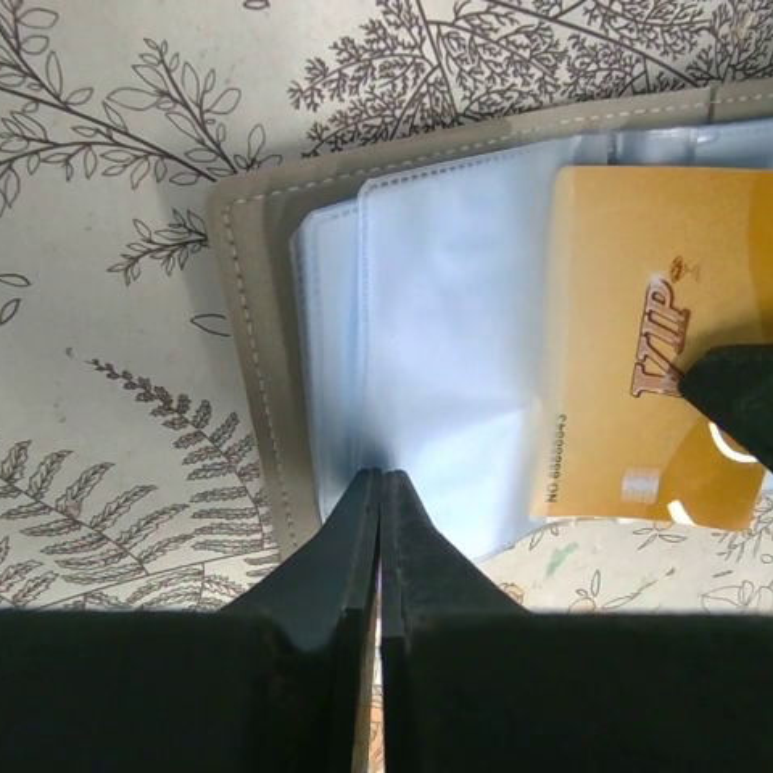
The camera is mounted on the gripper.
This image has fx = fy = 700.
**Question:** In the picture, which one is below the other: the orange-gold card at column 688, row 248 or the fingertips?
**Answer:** the fingertips

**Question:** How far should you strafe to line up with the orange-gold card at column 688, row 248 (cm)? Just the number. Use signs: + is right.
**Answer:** 6.2

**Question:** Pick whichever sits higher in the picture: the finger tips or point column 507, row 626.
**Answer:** the finger tips

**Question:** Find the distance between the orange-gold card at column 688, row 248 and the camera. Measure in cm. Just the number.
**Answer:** 13.8

